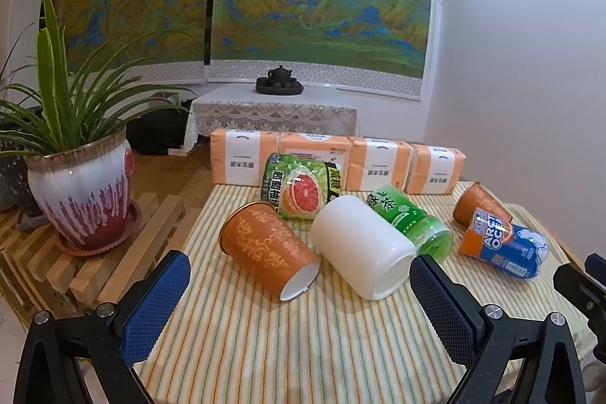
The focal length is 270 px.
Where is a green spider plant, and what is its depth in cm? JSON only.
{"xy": [87, 104], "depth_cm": 24.7}
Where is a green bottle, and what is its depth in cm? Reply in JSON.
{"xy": [433, 239], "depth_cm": 25.2}
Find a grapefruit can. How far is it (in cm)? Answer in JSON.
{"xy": [298, 186], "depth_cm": 31.9}
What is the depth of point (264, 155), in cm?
41.6
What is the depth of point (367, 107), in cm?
175.9
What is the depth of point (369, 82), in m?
1.687
